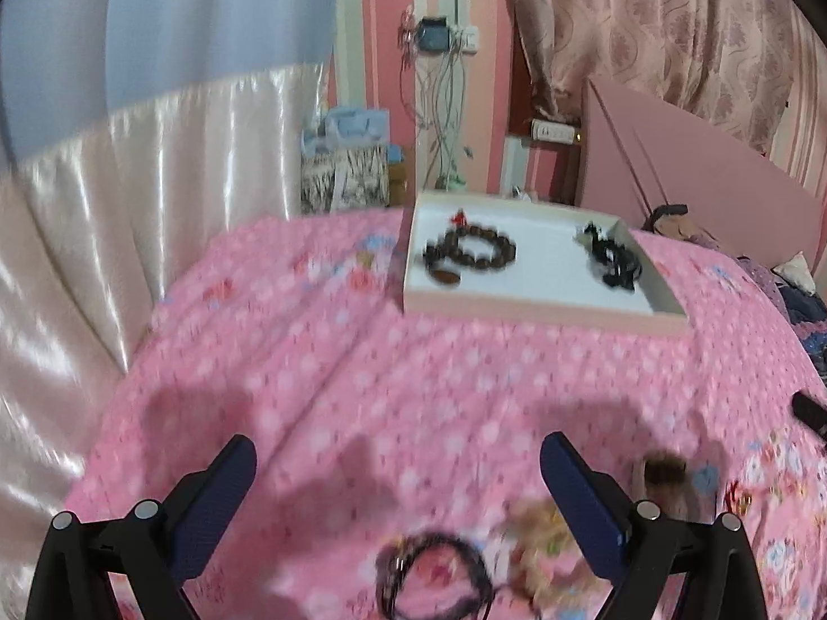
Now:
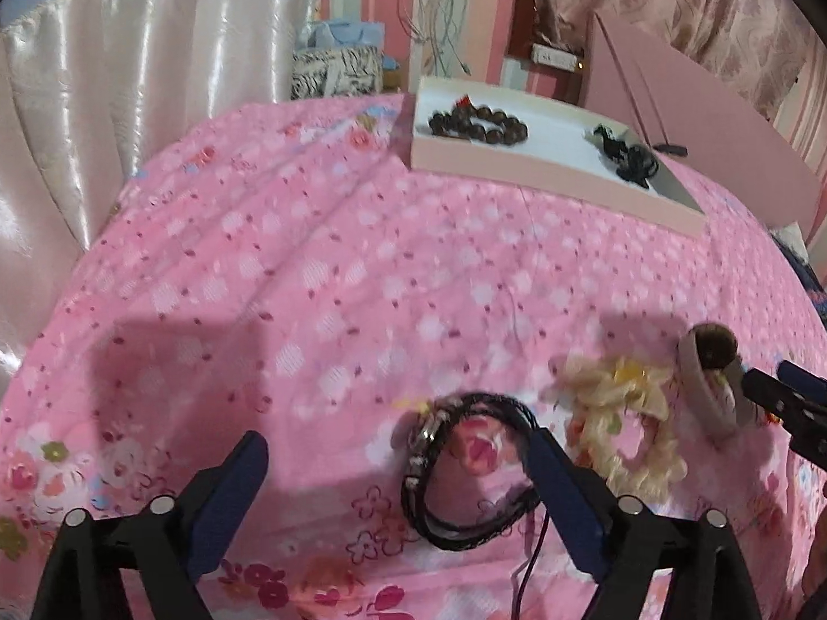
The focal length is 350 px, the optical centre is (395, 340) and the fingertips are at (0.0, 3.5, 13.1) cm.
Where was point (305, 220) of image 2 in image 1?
[313, 377]
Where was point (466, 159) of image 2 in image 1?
[452, 304]
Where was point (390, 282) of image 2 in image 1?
[380, 440]
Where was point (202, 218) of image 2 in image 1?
[226, 361]
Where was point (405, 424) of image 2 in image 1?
[385, 553]
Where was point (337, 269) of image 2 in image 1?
[337, 435]
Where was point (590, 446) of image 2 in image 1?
[527, 570]
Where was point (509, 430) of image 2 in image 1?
[463, 556]
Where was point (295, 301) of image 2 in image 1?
[306, 462]
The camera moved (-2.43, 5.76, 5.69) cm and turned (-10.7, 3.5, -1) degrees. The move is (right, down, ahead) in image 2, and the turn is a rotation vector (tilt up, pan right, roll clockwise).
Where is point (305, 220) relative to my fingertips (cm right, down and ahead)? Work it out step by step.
Match in image 1: (313, 377)
Lens distortion: too large to triangulate
Estimated depth ≈ 22.2 cm
Right of the camera ≈ -6.1 cm
Down from the camera ≈ -8.1 cm
Offset = (right, down, depth) − fingertips = (-6.1, -8.1, 22.2) − (0.0, 3.5, 13.1) = (-6.1, -11.6, 9.1) cm
Between the fingers? no
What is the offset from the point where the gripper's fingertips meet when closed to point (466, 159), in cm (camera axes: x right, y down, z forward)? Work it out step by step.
Match in image 1: (452, 304)
Lens distortion: too large to triangulate
Estimated depth ≈ 25.9 cm
Right of the camera ≈ 5.9 cm
Down from the camera ≈ -15.1 cm
Offset = (right, down, depth) − fingertips = (5.9, -15.1, 25.9) − (0.0, 3.5, 13.1) = (5.9, -18.6, 12.8) cm
Between the fingers? no
